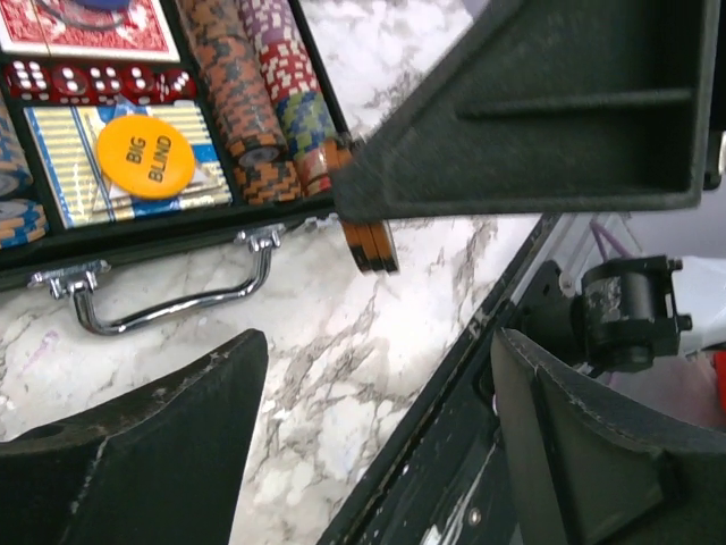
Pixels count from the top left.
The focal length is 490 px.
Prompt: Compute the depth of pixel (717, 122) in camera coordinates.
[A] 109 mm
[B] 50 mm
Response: A

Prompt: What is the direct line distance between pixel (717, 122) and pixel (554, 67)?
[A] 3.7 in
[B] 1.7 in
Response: B

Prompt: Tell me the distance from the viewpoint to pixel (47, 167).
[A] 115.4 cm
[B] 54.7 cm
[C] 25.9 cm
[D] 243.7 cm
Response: C

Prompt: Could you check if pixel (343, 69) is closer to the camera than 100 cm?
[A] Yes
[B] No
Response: A

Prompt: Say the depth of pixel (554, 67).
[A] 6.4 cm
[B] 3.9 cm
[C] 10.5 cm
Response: C

